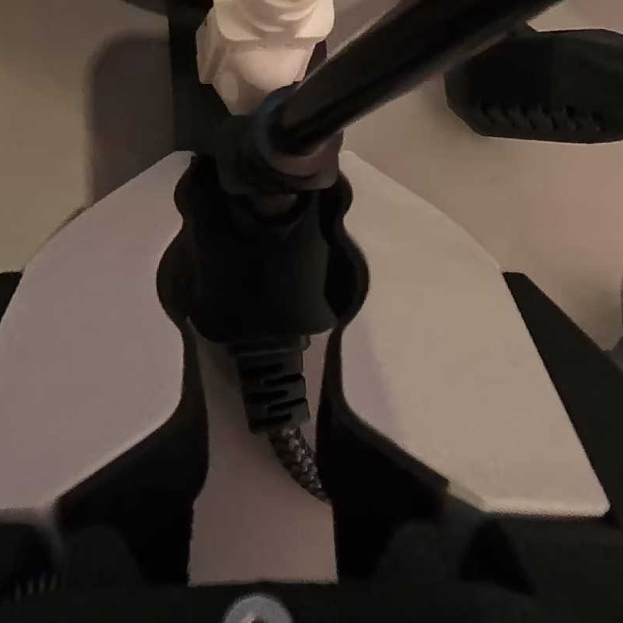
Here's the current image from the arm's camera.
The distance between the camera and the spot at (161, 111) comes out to 162 millimeters.
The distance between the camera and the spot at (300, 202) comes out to 117 millimeters.
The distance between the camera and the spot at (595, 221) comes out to 191 millimeters.
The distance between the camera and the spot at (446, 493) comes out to 71 millimeters.
